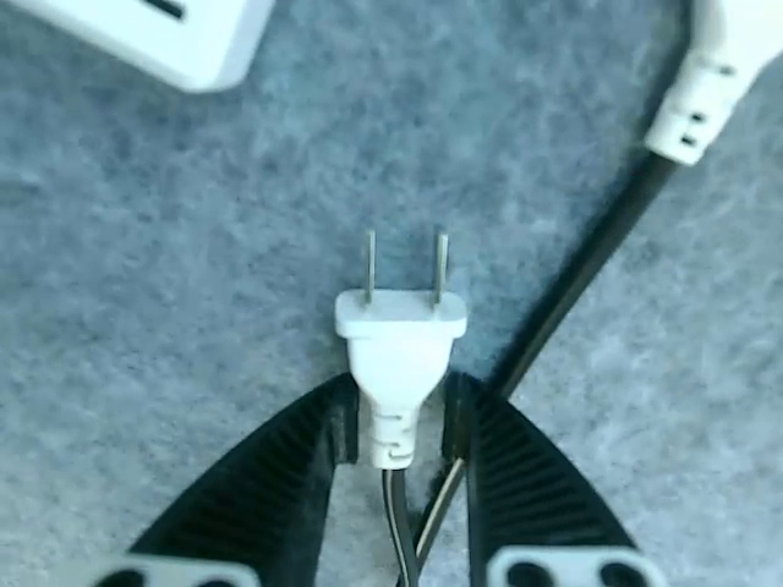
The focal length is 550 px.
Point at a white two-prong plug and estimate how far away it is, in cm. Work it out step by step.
Position in the image: (400, 349)
Endpoints: (348, 360), (465, 329)
Apparent span = √((465 − 348)² + (360 − 329)²) = 121 px
Physical span ≈ 2.3 cm
Depth = focal length × physical span / apparent span = 550 × 2.3 / 121 = 10.5 cm
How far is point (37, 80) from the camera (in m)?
0.093
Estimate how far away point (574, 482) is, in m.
0.090
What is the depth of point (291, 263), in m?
0.107
